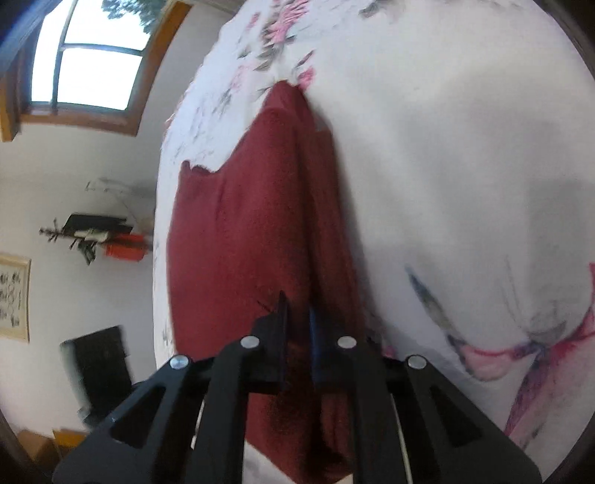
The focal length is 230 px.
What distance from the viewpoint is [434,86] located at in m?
0.079

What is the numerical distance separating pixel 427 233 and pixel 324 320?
57mm

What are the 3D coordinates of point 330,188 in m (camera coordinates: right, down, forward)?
(0.016, -0.031, 0.123)

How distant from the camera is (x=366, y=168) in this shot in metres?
0.113

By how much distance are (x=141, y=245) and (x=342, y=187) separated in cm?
241.4

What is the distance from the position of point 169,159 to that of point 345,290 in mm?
945

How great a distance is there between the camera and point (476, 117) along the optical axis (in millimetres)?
66

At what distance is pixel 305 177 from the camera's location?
0.409ft

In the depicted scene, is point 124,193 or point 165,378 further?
point 124,193

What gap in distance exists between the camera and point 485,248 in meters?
0.067

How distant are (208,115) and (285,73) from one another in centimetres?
35.9

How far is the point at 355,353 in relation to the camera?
0.226 feet

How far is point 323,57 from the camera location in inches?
5.57

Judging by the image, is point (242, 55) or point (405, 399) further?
point (242, 55)

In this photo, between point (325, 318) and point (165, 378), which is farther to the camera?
point (325, 318)

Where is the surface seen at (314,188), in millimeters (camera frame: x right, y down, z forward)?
(6, -31, 122)

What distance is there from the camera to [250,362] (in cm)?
6.7
